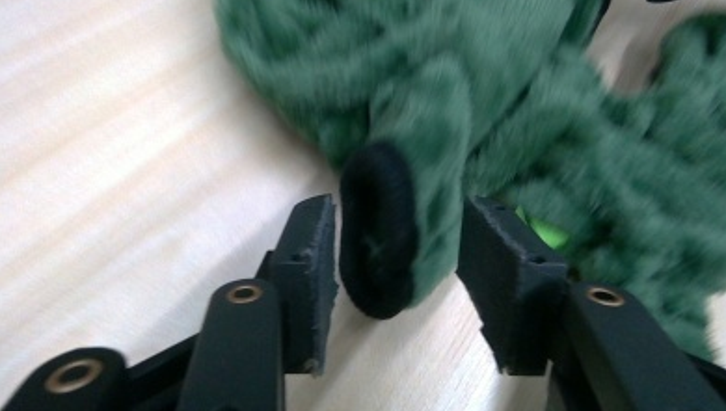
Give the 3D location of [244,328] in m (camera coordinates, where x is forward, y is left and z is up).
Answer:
(0.061, 0.018, -0.018)

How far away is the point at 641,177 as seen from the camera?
147mm

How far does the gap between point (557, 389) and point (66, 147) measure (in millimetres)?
177

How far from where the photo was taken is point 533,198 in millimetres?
137

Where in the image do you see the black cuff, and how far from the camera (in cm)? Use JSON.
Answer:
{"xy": [378, 231], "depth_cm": 9.9}

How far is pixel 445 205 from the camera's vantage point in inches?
4.18

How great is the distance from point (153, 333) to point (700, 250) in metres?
0.19

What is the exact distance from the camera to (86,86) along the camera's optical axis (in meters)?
0.17

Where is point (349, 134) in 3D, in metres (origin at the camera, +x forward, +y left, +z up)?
(0.139, 0.005, 0.024)

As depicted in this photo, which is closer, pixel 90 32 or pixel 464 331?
pixel 464 331

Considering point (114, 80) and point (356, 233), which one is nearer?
point (356, 233)

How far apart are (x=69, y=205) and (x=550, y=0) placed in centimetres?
18.1

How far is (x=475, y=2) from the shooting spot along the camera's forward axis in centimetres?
12.0

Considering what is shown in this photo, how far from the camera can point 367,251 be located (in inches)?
4.12

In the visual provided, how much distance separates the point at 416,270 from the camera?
0.10 meters

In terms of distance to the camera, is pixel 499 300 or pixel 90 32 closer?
pixel 499 300

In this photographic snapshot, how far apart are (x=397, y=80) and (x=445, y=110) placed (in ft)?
0.09

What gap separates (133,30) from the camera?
0.601ft
